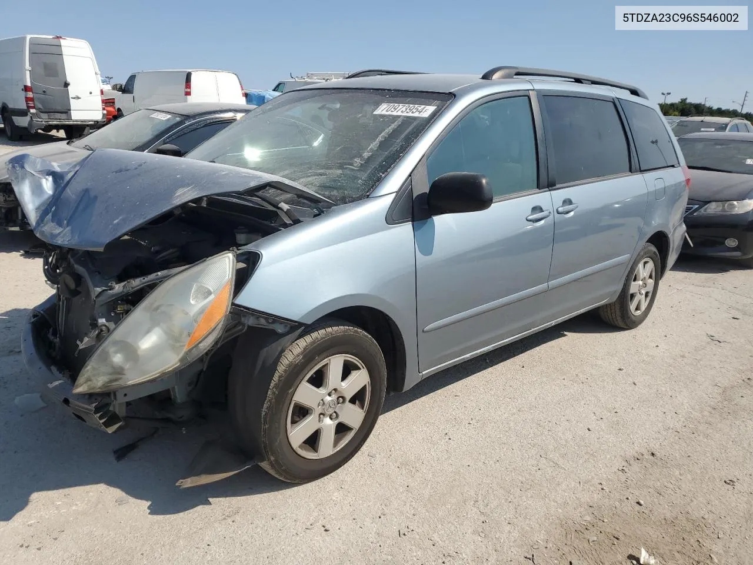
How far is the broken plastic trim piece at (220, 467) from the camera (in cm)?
257.6
